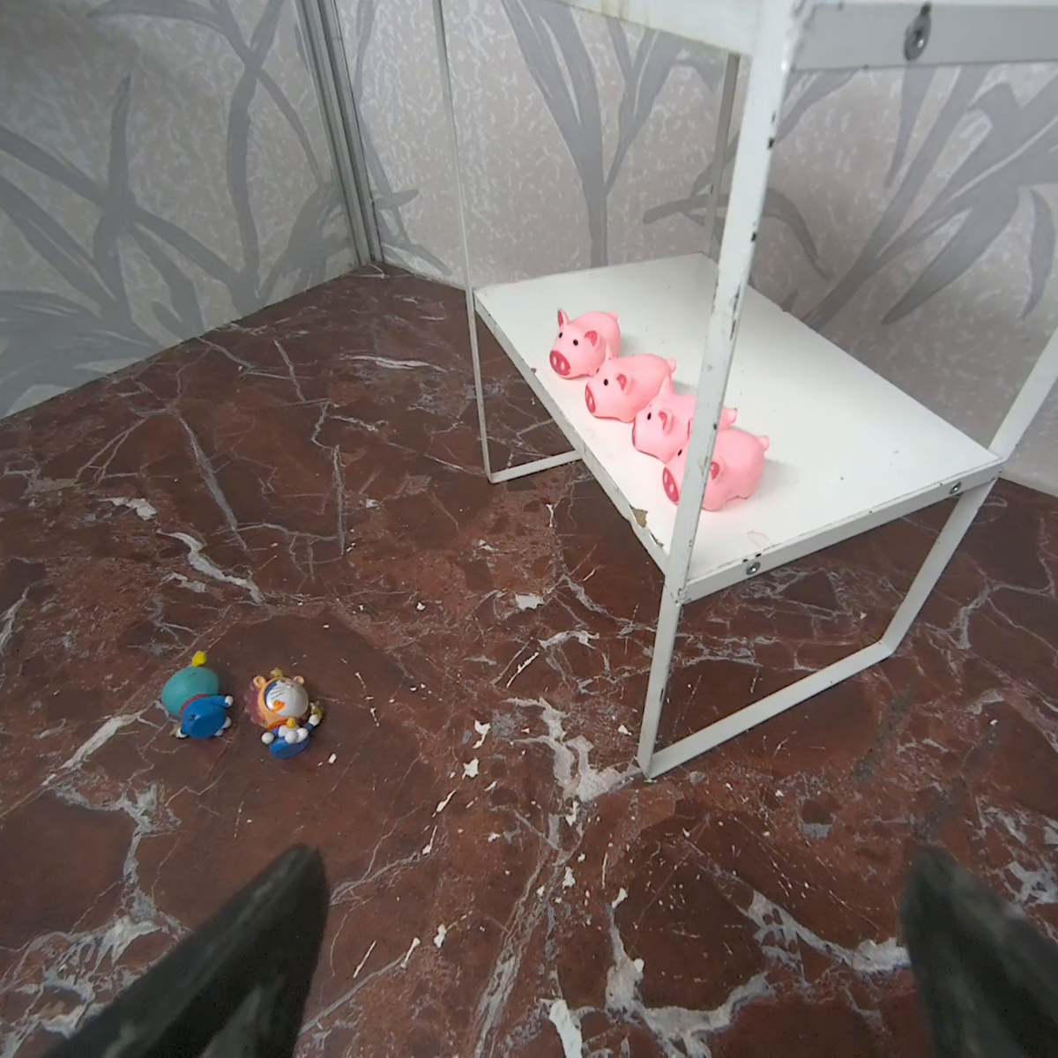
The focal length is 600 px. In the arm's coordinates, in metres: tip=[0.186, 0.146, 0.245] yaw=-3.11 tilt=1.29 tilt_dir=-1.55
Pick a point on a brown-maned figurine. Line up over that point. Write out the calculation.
Brown-maned figurine: at (281, 705)
Spot straight below the gripper: below the image
Gap right in the image ≈ -0.183 m
Gap up in the image ≈ 0.162 m
Image right, in the arm's axes = (cos(yaw), sin(yaw)) = (cos(-3.11), sin(-3.11)) = (-1.000, -0.032)
Image up, in the arm's axes = (-sin(yaw), cos(yaw)) = (0.032, -1.000)
Move = gap right × image right + gap up × image up = -0.183 × (-1.000, -0.032) + 0.162 × (0.032, -1.000) = (0.188, -0.156) m
Target = tip + move = (0.186, 0.146) + (0.188, -0.156) = (0.374, -0.010) m
Length of the move = √(0.188² + (-0.156)²) = 0.244 m
Lined up already (within 0.02 m)? 0.244 ≥ 0.02, so no
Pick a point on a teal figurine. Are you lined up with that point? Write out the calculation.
Teal figurine: at (193, 701)
Spot straight below the gripper: below the image
Gap right in the image ≈ -0.236 m
Gap up in the image ≈ 0.166 m
Image right, in the arm's axes = (cos(yaw), sin(yaw)) = (cos(-3.11), sin(-3.11)) = (-1.000, -0.032)
Image up, in the arm's axes = (-sin(yaw), cos(yaw)) = (0.032, -1.000)
Move = gap right × image right + gap up × image up = -0.236 × (-1.000, -0.032) + 0.166 × (0.032, -1.000) = (0.241, -0.158) m
Target = tip + move = (0.186, 0.146) + (0.241, -0.158) = (0.427, -0.012) m
Length of the move = √(0.241² + (-0.158)²) = 0.288 m
Lined up (within 0.02 m)? 0.288 ≥ 0.02, so no
